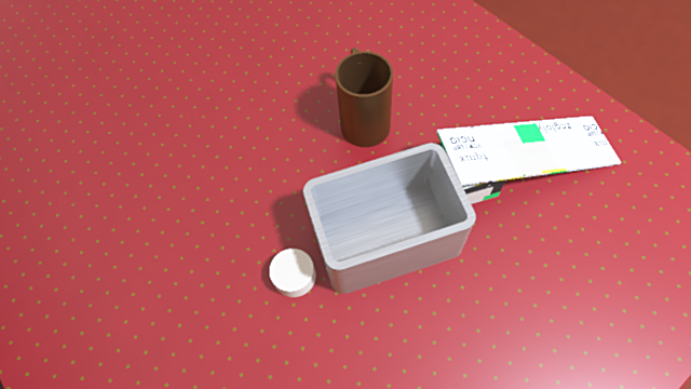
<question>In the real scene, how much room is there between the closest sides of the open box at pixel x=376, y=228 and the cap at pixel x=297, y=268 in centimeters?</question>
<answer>1.3cm.</answer>
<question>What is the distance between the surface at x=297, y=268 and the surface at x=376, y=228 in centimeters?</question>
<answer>10.6cm.</answer>
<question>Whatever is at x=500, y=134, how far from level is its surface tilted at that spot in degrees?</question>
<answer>17 degrees.</answer>
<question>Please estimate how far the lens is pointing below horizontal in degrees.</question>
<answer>63 degrees.</answer>
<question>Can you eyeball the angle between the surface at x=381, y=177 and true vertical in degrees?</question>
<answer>0 degrees.</answer>
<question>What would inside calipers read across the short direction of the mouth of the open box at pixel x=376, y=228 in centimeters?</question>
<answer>9.1cm.</answer>
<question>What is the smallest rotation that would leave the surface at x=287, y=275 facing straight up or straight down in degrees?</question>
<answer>0 degrees.</answer>
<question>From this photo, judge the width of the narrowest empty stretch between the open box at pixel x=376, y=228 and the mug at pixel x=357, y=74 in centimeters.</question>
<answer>6.9cm.</answer>
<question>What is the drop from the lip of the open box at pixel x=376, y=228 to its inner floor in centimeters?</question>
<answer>8.0cm.</answer>
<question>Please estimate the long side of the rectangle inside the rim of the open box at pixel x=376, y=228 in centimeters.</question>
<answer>14.5cm.</answer>
